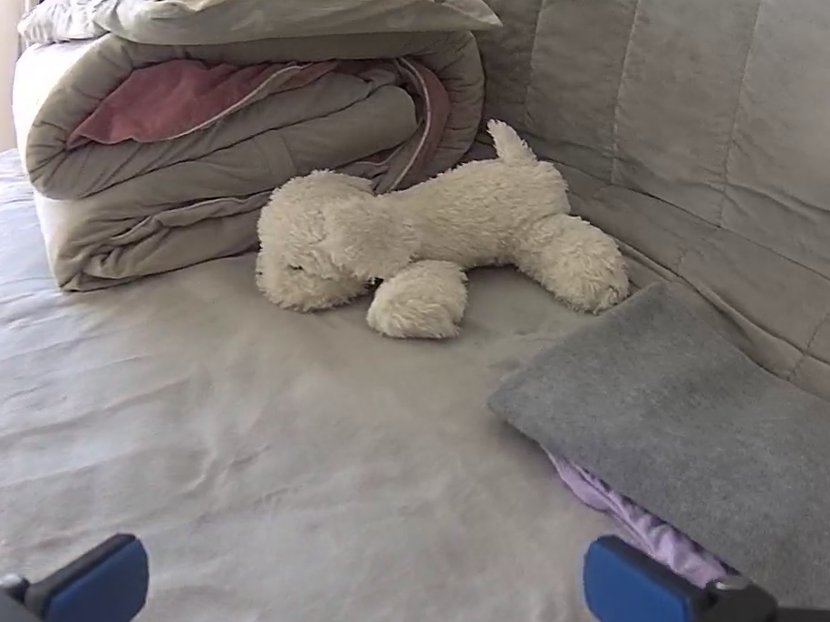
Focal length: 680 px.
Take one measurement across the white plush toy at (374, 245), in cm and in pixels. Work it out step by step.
True size ≈ 28.6 cm
Endpoints: (256, 266), (569, 212)
Size in pixels = √((569 - 256)² + (266 - 212)²) = 318 px
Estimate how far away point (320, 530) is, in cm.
37.9
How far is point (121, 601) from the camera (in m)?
0.120
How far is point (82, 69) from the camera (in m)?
0.577
